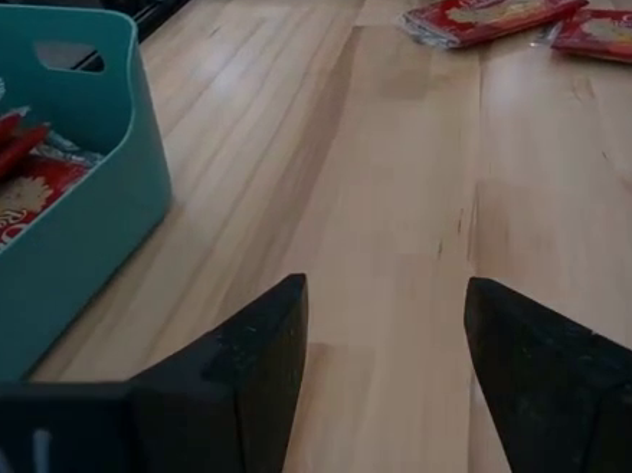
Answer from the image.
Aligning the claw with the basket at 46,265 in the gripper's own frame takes 0.158 m to the left and 0.042 m down.
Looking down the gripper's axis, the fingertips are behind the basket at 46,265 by 0.105 m.
